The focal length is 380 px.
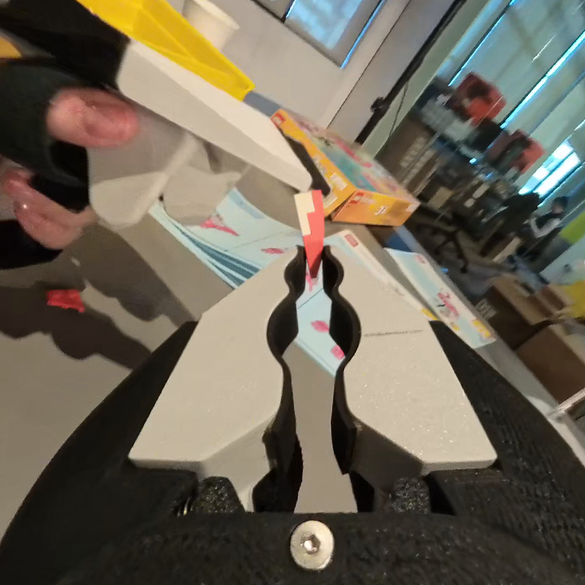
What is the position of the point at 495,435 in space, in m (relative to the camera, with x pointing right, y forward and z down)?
(0.037, 0.066, 0.026)

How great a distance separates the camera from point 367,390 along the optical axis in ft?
0.252

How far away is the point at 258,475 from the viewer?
2.92 inches

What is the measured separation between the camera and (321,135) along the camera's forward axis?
60.5 centimetres

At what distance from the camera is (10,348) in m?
0.191

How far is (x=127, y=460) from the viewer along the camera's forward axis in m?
0.067

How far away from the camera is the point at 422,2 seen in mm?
2999

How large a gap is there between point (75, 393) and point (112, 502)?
0.500 feet

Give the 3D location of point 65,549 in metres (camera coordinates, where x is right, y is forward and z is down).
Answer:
(-0.032, 0.057, 0.036)

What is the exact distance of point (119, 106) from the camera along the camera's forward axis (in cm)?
12.2

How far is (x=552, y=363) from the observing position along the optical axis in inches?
96.21

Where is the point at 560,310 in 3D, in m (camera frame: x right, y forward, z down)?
(2.051, 2.737, 0.129)

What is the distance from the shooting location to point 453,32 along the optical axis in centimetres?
306.3
